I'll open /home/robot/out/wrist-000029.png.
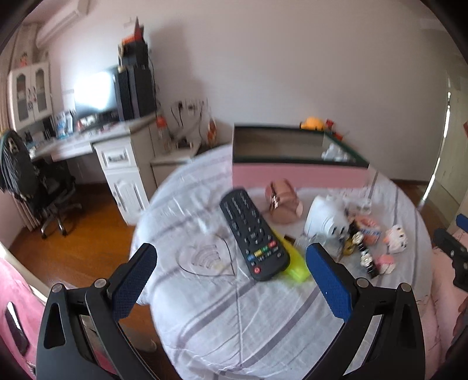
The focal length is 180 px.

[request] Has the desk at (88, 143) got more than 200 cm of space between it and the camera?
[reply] Nope.
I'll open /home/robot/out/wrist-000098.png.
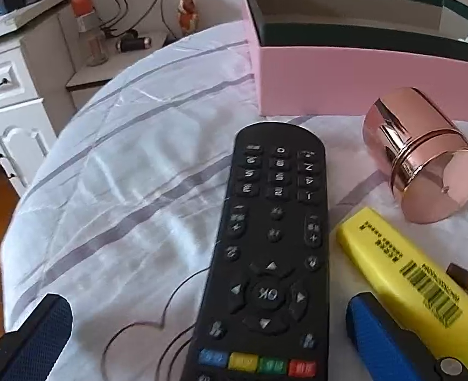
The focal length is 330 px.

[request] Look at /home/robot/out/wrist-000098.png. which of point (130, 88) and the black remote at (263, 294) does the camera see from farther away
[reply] Point (130, 88).
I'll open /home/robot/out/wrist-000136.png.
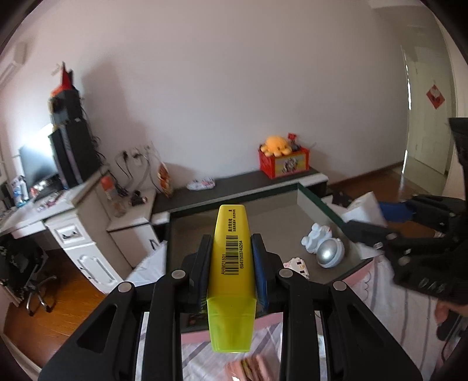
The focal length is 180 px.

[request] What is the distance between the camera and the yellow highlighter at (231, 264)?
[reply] 9.1 cm.
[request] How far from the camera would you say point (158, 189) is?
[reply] 122.7 cm.
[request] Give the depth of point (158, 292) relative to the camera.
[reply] 6.2 cm.
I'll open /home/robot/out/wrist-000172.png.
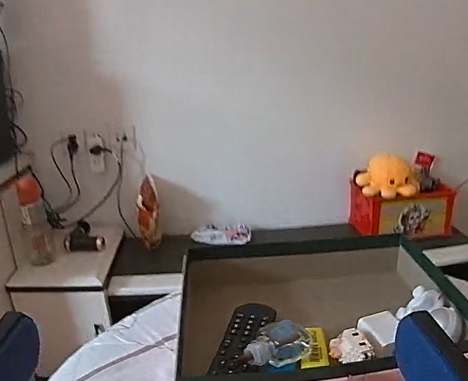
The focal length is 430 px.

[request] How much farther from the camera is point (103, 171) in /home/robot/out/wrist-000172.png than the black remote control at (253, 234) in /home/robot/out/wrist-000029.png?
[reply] 117.8 cm.
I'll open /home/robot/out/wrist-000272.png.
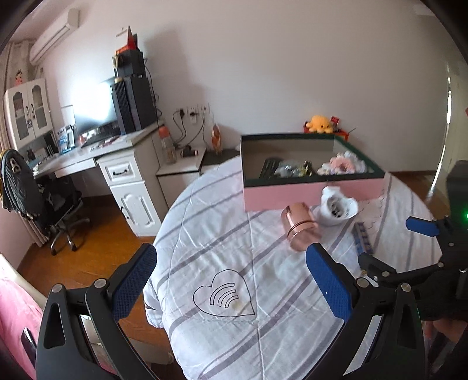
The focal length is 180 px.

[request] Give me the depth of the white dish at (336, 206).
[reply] 23.4 cm.
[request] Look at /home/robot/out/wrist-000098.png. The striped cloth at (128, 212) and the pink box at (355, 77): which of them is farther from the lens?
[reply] The pink box.
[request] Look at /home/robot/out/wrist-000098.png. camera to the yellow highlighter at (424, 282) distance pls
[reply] 10.0 cm.
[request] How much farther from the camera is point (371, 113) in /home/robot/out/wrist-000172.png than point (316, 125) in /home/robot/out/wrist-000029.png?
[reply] 28.5 cm.
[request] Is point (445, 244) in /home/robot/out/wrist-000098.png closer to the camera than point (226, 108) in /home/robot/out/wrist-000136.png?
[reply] Yep.
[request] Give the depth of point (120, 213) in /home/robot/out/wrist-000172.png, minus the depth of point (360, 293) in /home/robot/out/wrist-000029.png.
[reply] 137.0 cm.
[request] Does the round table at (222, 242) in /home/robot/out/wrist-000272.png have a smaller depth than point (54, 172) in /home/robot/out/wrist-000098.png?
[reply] Nope.
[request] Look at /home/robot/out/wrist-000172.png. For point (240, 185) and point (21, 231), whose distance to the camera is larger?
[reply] Point (240, 185).
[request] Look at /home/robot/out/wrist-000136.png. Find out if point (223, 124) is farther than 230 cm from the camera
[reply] Nope.
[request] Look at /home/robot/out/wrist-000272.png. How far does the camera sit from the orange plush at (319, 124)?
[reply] 110.1 cm.
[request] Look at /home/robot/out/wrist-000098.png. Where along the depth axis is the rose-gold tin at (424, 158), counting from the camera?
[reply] 11.7 cm.
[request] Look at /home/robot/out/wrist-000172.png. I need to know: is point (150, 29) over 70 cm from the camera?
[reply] Yep.
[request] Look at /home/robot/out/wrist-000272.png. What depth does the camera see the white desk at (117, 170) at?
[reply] 90.5 cm.
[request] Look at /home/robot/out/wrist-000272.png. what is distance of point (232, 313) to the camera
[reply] 15.6 cm.
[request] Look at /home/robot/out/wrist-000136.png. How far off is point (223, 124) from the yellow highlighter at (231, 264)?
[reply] 118.2 cm.
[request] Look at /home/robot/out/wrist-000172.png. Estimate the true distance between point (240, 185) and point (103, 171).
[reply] 46.0 cm.
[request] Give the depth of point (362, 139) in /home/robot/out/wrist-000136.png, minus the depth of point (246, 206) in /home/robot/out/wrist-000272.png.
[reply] 122.5 cm.
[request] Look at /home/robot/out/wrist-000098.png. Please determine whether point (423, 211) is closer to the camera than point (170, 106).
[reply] Yep.
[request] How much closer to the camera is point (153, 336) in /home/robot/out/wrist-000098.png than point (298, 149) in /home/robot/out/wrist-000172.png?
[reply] 133.2 cm.
